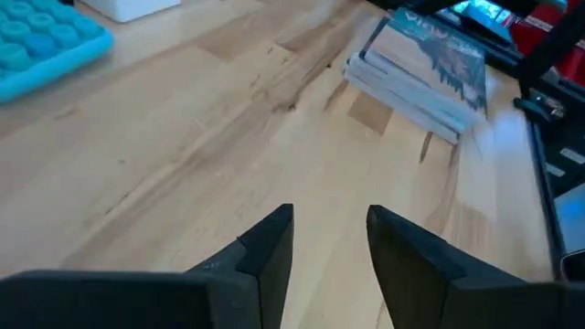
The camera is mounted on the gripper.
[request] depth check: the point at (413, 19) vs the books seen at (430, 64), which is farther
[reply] the point at (413, 19)
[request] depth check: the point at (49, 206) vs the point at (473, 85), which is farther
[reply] the point at (473, 85)
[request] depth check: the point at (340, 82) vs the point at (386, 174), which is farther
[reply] the point at (340, 82)
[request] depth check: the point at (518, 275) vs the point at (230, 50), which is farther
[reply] the point at (230, 50)
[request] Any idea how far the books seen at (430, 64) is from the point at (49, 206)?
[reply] 41 centimetres
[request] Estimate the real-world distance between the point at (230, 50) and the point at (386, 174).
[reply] 22 centimetres
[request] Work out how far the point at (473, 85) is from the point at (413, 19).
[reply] 16 centimetres
